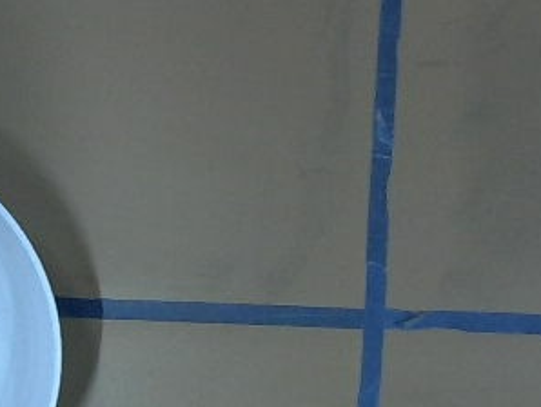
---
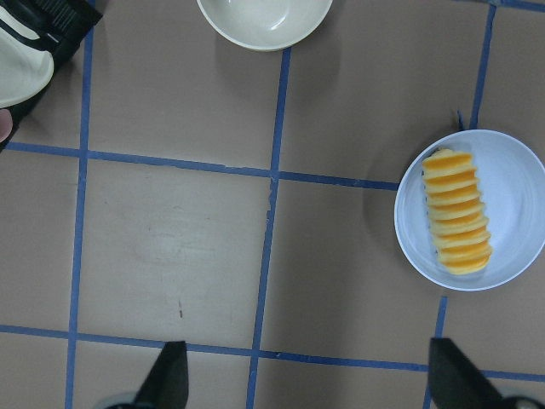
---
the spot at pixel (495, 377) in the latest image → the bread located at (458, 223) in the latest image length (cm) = 24.1
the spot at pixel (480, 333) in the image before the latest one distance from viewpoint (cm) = 40.6
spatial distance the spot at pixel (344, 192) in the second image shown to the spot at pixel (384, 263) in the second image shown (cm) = 10.9
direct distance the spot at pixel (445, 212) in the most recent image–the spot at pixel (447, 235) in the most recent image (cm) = 2.9
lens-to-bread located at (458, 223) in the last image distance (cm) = 46.8
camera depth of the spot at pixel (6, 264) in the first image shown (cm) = 38.7
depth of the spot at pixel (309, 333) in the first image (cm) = 40.3
